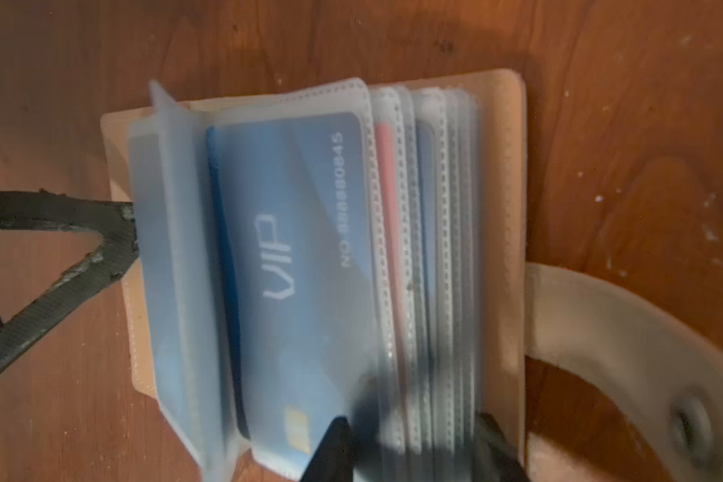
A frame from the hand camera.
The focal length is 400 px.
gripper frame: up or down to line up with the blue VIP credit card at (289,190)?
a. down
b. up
b
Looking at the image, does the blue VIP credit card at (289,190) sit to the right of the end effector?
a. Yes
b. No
b
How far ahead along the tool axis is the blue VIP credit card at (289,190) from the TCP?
18 millimetres.
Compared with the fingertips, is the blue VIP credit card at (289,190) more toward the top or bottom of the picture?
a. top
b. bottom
a
